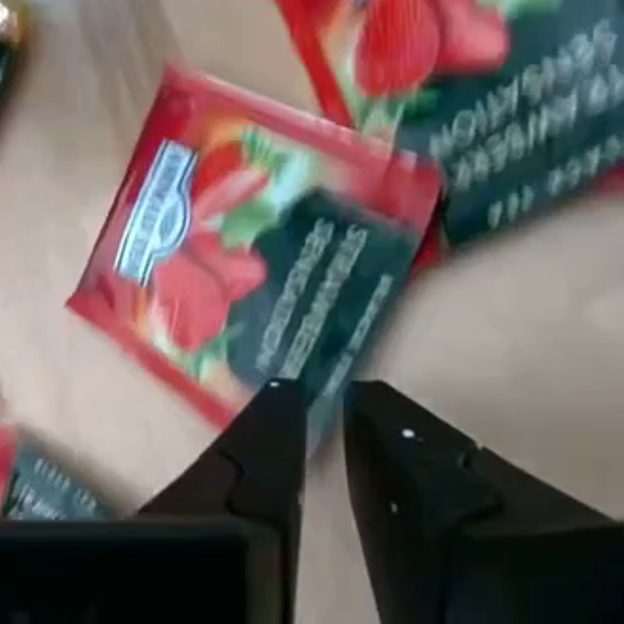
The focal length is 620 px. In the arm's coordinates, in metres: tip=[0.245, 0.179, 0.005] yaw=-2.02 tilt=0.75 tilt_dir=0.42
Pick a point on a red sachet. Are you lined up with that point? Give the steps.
Red sachet: at (260, 255)
Going straight down, the gripper lands at: (354, 387)
Gap right in the picture ≈ -0.021 m
Gap up in the picture ≈ 0.028 m
Picture right, in the arm's axes = (cos(yaw), sin(yaw)) = (cos(-2.02), sin(-2.02)) = (-0.434, -0.901)
Picture up, in the arm's axes = (-sin(yaw), cos(yaw)) = (0.901, -0.434)
Move = gap right × picture right + gap up × picture up = -0.021 × (-0.434, -0.901) + 0.028 × (0.901, -0.434) = (0.034, 0.007) m
Goal = tip + move = (0.245, 0.179) + (0.034, 0.007) = (0.279, 0.186) m
Distance to move = √(0.034² + 0.007²) = 0.035 m
Lined up (within 0.02 m)? 0.035 ≥ 0.02, so no
